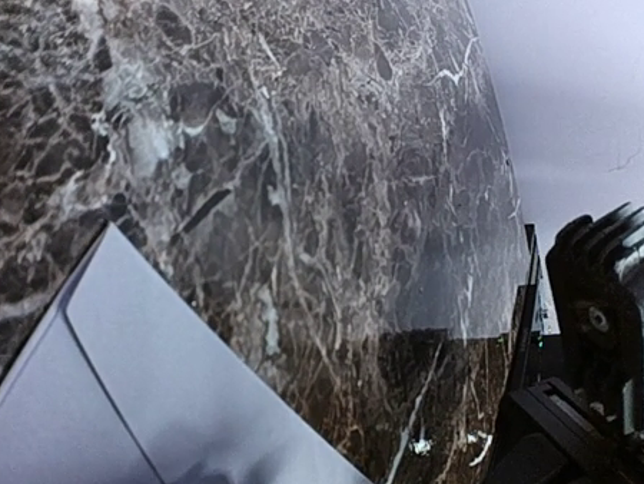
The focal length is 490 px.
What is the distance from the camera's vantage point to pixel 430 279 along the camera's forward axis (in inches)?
8.27

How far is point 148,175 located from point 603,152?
1.758ft

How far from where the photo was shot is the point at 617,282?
0.294 ft

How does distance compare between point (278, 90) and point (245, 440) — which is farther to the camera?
point (278, 90)

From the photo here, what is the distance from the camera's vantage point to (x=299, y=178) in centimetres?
13.1

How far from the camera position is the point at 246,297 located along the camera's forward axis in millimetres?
107

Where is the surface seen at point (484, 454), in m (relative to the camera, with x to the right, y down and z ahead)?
(0.102, 0.131, 0.274)

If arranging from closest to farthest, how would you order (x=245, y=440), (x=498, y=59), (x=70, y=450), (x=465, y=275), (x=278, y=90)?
(x=70, y=450) < (x=245, y=440) < (x=278, y=90) < (x=465, y=275) < (x=498, y=59)

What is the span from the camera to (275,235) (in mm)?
119

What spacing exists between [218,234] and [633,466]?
0.141 m

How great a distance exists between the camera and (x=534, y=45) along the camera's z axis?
1.535ft

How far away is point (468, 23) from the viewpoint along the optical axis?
392 millimetres

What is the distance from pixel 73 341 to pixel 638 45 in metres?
0.559

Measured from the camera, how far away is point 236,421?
0.098 metres

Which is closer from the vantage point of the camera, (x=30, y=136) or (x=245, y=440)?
(x=30, y=136)

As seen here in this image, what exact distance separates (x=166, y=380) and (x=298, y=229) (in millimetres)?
56

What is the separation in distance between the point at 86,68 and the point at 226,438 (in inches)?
3.03

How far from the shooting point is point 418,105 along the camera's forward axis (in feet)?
0.748

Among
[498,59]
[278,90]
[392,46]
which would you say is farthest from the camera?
[498,59]

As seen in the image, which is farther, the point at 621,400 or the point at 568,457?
the point at 568,457

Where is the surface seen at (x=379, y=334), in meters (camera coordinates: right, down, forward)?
(0.019, 0.031, 0.162)

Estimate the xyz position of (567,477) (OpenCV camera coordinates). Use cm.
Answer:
(7.7, 7.2, 12.7)

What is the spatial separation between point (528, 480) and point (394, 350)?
66 millimetres
